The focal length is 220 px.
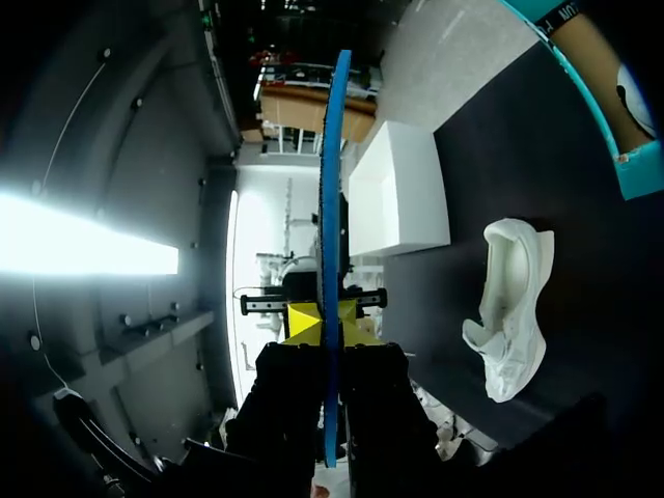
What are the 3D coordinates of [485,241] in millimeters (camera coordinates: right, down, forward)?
(292, -5, 348)

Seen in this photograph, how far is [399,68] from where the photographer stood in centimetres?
195.9

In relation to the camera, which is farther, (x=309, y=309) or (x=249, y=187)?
(x=249, y=187)

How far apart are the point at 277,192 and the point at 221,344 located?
3849mm

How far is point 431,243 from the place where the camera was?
44.6 centimetres

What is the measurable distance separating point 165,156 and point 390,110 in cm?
350.8

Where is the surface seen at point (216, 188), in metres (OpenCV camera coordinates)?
(-2.740, -1.316, 4.559)

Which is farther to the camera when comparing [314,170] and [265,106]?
[314,170]

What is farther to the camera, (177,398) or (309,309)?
(177,398)

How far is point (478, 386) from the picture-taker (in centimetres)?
29.7

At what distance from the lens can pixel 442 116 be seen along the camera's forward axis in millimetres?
1410

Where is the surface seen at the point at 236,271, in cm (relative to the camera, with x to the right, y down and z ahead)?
(-216.2, 61.1, 457.7)

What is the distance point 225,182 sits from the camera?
4.633m

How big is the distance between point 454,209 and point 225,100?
4378mm

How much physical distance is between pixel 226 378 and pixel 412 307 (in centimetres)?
555.7

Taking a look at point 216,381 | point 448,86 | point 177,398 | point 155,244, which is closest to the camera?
point 448,86

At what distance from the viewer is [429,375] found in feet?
1.551

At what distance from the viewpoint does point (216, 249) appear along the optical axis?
450.4cm

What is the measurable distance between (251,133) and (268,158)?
2.620ft

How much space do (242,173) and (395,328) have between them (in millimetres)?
5090

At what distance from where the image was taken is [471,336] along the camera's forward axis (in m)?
0.202

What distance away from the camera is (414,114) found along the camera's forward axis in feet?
5.986

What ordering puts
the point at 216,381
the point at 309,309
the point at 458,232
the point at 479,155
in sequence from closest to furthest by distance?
the point at 309,309 < the point at 479,155 < the point at 458,232 < the point at 216,381
